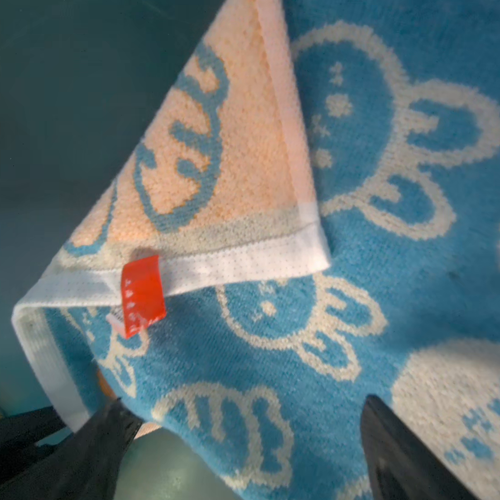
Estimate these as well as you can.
Could you tell me how far apart the towel at (482,110) and the orange tag at (143,304) really are? In centimeters, please. -> About 11.2cm.
How wide is the orange tag, for grasping purposes? In centimeters, please. -> Something like 1.5cm.
Let me know the depth of the towel. In centimeters, please. -> It's about 7.3cm away.
Estimate the distance from the camera to the orange tag. In centimeters, please. -> I'd estimate 11.2cm.
